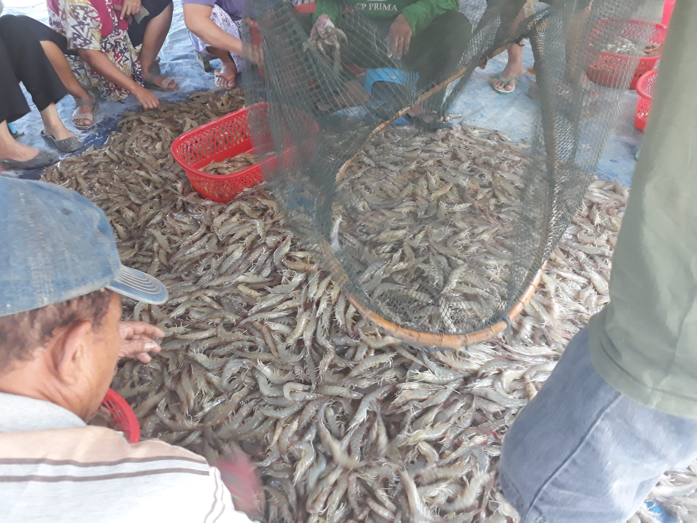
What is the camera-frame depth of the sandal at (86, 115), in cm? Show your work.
Edges: (83, 98), (83, 130)
Actual size parallel to the image plane: about 14.2 cm
Size in pixels = 130 - 98 = 32 px
Focal length: about 540 px
Depth = focal length * actual size / size in pixels = 540 * 14.2 / 32 = 239.6 cm
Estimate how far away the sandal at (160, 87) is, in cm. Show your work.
Edges: (143, 82), (178, 85)
Actual size parallel to the image plane: about 16.8 cm
Size in pixels = sqrt((178 - 143)^2 + (85 - 82)^2) = 35 px
Depth = focal length * actual size / size in pixels = 540 * 16.8 / 35 = 259.2 cm
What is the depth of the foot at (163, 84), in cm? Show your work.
Edges: (143, 82), (178, 85)
Actual size parallel to the image plane: about 16.7 cm
Size in pixels = sqrt((178 - 143)^2 + (85 - 82)^2) = 35 px
Depth = focal length * actual size / size in pixels = 540 * 16.7 / 35 = 257.7 cm
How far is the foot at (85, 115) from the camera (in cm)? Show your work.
Edges: (87, 98), (80, 129)
Actual size parallel to the image plane: about 14.2 cm
Size in pixels = sqrt((87 - 80)^2 + (129 - 98)^2) = 32 px
Depth = focal length * actual size / size in pixels = 540 * 14.2 / 32 = 239.6 cm
